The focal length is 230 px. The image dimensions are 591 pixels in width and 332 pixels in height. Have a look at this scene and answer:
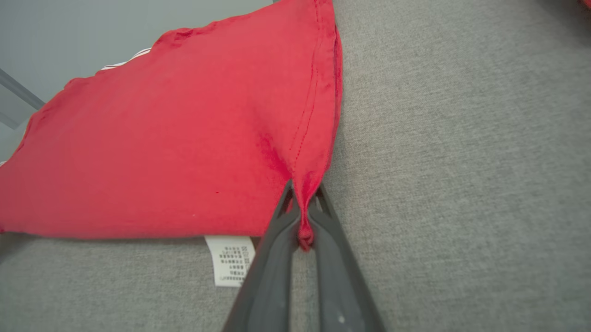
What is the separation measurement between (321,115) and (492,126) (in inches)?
3.54

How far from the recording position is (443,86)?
0.14 metres

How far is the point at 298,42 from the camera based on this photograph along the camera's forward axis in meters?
0.19

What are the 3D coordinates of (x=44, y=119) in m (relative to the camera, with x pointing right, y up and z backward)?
(-0.326, 0.059, -0.280)

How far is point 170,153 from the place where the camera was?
16.3 cm

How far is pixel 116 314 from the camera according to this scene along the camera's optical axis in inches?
4.90

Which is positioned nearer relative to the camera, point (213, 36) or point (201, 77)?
point (201, 77)

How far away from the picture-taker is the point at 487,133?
11.4 cm

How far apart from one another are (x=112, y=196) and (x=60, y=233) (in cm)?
5.4

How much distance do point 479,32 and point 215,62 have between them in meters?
0.22

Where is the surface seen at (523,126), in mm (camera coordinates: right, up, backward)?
(116, 20, -111)

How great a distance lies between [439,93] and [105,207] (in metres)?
0.23

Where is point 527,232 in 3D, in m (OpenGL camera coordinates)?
(0.092, -0.027, -0.087)

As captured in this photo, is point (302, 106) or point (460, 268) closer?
point (460, 268)

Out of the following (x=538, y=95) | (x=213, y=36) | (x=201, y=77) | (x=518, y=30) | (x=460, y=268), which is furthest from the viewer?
(x=213, y=36)

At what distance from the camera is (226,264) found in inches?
4.57

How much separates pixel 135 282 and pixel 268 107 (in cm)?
13.4

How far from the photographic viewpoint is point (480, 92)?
5.04 inches

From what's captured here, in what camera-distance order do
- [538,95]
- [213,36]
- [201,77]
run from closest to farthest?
[538,95], [201,77], [213,36]

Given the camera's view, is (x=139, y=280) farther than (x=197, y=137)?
No

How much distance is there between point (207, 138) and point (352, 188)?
0.344 feet

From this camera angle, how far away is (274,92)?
0.16 meters

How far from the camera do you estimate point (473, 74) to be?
0.14m
